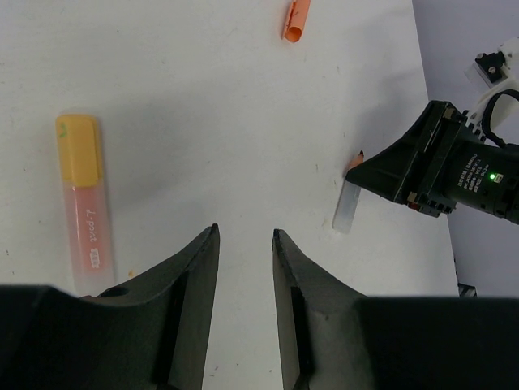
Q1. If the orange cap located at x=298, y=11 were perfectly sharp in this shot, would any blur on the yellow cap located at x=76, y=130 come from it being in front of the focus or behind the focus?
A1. In front of the focus.

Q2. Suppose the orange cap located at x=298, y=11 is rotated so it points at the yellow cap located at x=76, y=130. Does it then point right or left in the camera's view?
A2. Left.

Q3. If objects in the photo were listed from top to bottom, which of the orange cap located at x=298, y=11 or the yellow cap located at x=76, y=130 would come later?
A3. The yellow cap.

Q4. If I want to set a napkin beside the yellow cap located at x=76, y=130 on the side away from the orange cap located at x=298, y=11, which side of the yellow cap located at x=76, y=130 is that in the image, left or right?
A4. Left.

